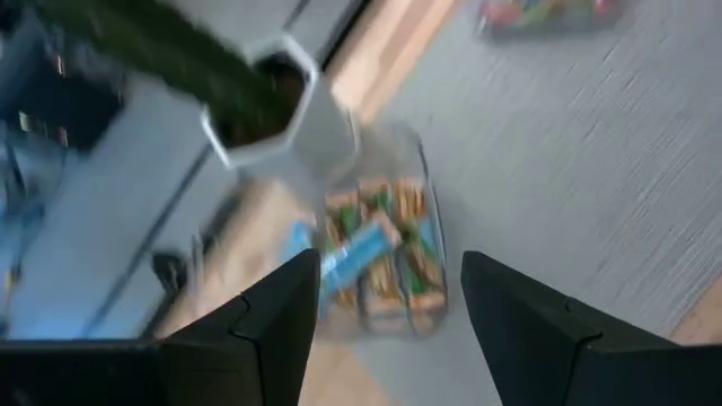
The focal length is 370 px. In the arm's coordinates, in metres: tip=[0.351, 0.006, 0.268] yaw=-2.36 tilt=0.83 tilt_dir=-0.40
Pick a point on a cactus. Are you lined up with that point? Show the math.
Cactus: at (169, 56)
Spot straight below the gripper: (488, 331)
Gap right in the image ≈ -0.176 m
Gap up in the image ≈ 0.179 m
Image right, in the arm's axes = (cos(yaw), sin(yaw)) = (cos(-2.36), sin(-2.36)) = (-0.710, -0.704)
Image up, in the arm's axes = (-sin(yaw), cos(yaw)) = (0.704, -0.710)
Move = gap right × image right + gap up × image up = -0.176 × (-0.710, -0.704) + 0.179 × (0.704, -0.710) = (0.251, -0.003) m
Goal = tip + move = (0.351, 0.006) + (0.251, -0.003) = (0.602, 0.003) m
Distance to move = √(0.251² + (-0.003)²) = 0.251 m
Lined up (within 0.02 m)? 0.251 ≥ 0.02, so no
